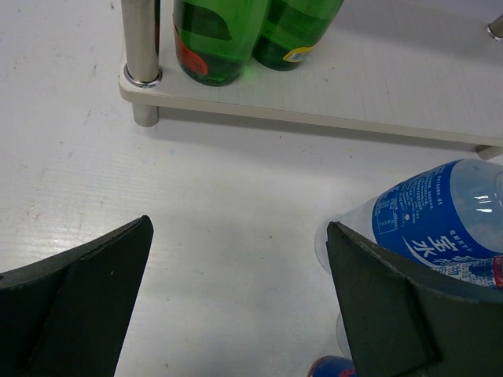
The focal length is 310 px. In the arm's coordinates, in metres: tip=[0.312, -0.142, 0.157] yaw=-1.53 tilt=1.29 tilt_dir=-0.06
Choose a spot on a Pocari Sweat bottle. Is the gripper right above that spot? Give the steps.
Pocari Sweat bottle: at (438, 219)
Spot straight below the gripper: (194, 268)
Gap right in the image ≈ 0.120 m
Gap up in the image ≈ 0.013 m
Image right, in the arm's axes = (cos(yaw), sin(yaw)) = (cos(-1.53), sin(-1.53)) = (0.041, -0.999)
Image up, in the arm's axes = (-sin(yaw), cos(yaw)) = (0.999, 0.041)
Move = gap right · image right + gap up · image up = 0.120 · (0.041, -0.999) + 0.013 · (0.999, 0.041) = (0.018, -0.119) m
New position = tip + move = (0.312, -0.142) + (0.018, -0.119) = (0.330, -0.261) m
Length of the move = √(0.018² + (-0.119)²) = 0.120 m
Lined up (within 0.02 m)? 0.120 ≥ 0.02, so no
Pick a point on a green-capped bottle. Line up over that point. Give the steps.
Green-capped bottle: at (217, 31)
Spot straight below the gripper: (194, 268)
Gap right in the image ≈ -0.014 m (as if seen from straight overhead; perspective puts the point's pixel right of the landing spot)
Gap up in the image ≈ 0.145 m
Image right, in the arm's axes = (cos(yaw), sin(yaw)) = (cos(-1.53), sin(-1.53)) = (0.041, -0.999)
Image up, in the arm's axes = (-sin(yaw), cos(yaw)) = (0.999, 0.041)
Move = gap right · image right + gap up · image up = -0.014 · (0.041, -0.999) + 0.145 · (0.999, 0.041) = (0.144, 0.020) m
New position = tip + move = (0.312, -0.142) + (0.144, 0.020) = (0.456, -0.122) m
Length of the move = √(0.144² + 0.020²) = 0.145 m
Lined up before the move (within 0.02 m)? 0.145 ≥ 0.02, so no
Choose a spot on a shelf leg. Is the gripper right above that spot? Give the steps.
Shelf leg: at (142, 70)
Spot straight below the gripper: (194, 268)
Gap right in the image ≈ -0.063 m
Gap up in the image ≈ 0.138 m
Image right, in the arm's axes = (cos(yaw), sin(yaw)) = (cos(-1.53), sin(-1.53)) = (0.041, -0.999)
Image up, in the arm's axes = (-sin(yaw), cos(yaw)) = (0.999, 0.041)
Move = gap right · image right + gap up · image up = -0.063 · (0.041, -0.999) + 0.138 · (0.999, 0.041) = (0.135, 0.069) m
New position = tip + move = (0.312, -0.142) + (0.135, 0.069) = (0.447, -0.073) m
Length of the move = √(0.135² + 0.069²) = 0.152 m
Lined up (within 0.02 m)? 0.152 ≥ 0.02, so no
